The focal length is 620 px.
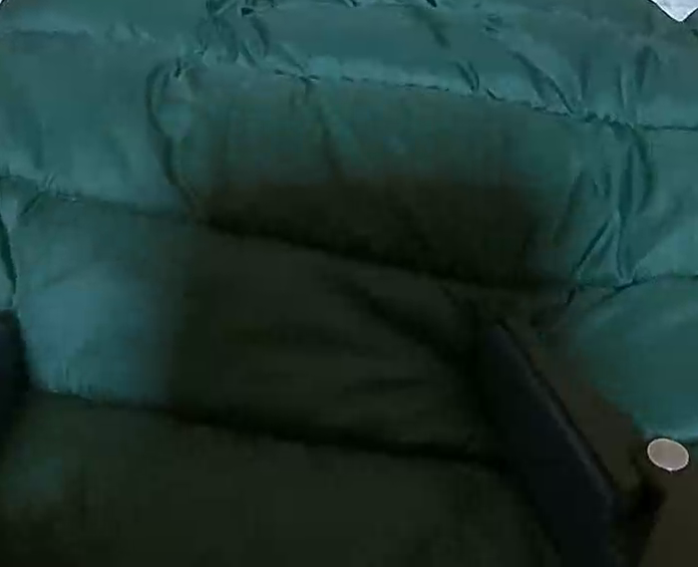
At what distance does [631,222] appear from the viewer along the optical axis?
0.128 metres

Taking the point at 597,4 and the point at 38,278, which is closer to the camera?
the point at 38,278

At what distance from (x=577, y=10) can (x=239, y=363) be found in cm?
14.5

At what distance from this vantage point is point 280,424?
0.106m

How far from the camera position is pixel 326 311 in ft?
0.376

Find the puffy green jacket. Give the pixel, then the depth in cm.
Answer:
[455, 153], 13.1 cm

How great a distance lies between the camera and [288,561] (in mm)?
87

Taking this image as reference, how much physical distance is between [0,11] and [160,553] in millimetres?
153

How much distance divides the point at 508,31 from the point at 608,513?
128 millimetres

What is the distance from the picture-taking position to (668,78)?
14.8cm

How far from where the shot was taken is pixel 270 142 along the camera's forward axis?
0.127m

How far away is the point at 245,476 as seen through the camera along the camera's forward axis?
0.098m

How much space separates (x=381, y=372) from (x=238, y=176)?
4.9cm

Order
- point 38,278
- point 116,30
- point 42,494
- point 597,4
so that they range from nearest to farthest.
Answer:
1. point 42,494
2. point 38,278
3. point 116,30
4. point 597,4

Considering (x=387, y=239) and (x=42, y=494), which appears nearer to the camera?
(x=42, y=494)

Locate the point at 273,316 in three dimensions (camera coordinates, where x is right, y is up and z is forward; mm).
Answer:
(-14, -6, 112)

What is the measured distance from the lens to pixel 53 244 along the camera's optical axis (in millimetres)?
112

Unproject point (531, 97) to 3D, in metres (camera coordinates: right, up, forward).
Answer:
(0.047, 0.044, 0.145)
